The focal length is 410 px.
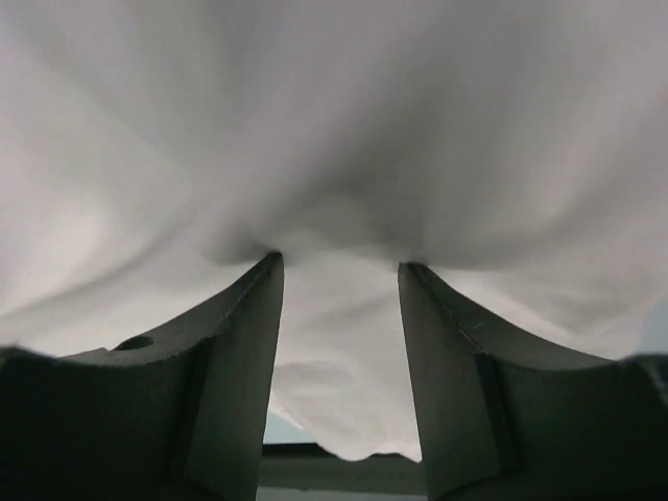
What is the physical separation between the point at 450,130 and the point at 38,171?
5.79 inches

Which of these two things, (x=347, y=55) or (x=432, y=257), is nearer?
(x=347, y=55)

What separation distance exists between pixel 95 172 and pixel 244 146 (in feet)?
0.195

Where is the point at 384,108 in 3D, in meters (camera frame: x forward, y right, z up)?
(0.115, 0.016, 0.046)

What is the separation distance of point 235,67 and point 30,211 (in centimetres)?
11.1

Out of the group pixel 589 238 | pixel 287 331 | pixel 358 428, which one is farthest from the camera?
pixel 358 428

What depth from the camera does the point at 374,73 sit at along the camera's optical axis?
0.351 feet

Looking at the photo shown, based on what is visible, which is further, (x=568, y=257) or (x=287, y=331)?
(x=287, y=331)

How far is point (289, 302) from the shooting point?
17.3 cm

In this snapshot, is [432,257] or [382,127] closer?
[382,127]

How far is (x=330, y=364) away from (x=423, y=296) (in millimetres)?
85

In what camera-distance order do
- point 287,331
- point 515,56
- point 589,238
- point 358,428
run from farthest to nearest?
1. point 358,428
2. point 287,331
3. point 589,238
4. point 515,56

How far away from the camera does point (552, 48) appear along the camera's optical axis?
0.315ft

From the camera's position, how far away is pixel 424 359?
13.2 cm

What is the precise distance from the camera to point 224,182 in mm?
137

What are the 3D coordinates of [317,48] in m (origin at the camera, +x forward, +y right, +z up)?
(0.105, -0.003, 0.058)

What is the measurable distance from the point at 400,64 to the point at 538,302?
106 millimetres

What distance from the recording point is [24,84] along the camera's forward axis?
0.125 meters

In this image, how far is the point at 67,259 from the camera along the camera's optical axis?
17.6 centimetres

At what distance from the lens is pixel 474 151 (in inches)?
4.73

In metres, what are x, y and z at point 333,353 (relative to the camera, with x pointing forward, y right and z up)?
(0.193, 0.002, -0.043)

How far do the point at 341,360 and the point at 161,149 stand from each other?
0.123 meters

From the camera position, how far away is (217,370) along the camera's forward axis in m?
0.094
